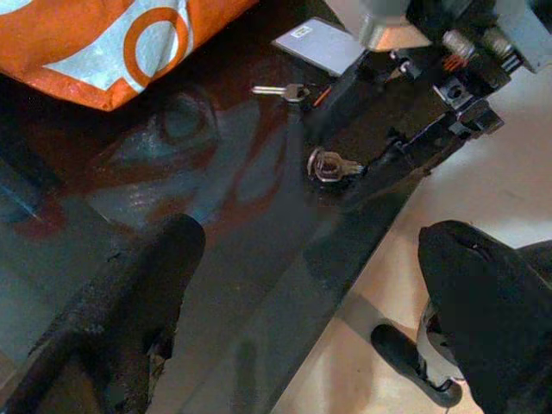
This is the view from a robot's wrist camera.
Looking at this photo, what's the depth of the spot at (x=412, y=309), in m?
0.733 m
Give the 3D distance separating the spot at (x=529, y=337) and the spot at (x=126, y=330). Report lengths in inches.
2.9 in
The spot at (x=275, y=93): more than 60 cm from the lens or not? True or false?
false
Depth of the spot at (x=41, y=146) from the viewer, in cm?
27.2 cm
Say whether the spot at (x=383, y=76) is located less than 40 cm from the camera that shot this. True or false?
true
